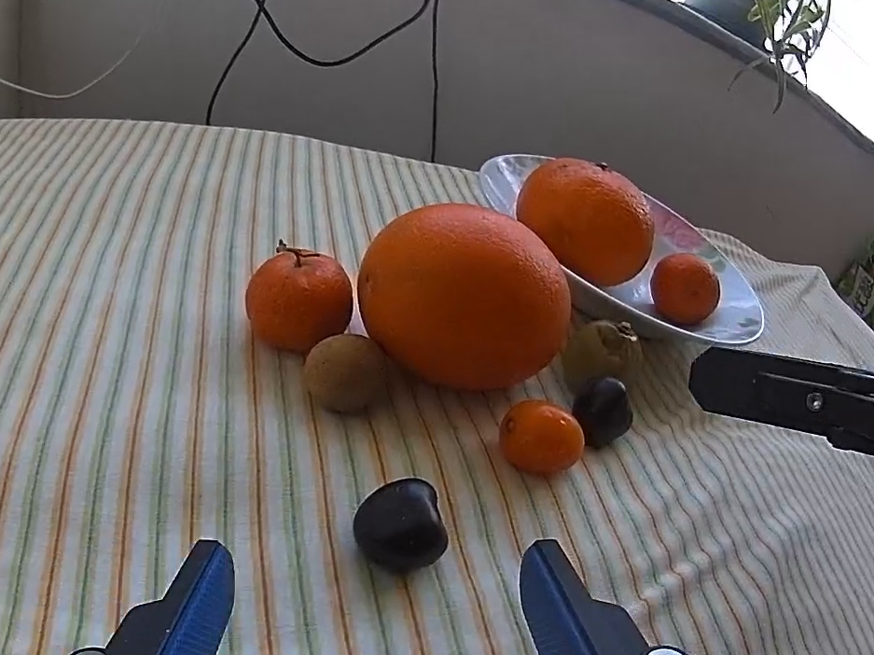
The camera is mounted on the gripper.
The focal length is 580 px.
For a 5.3 centimetres opening, is the dark round fruit at x=396, y=524 narrow enough? Yes or no? Answer: yes
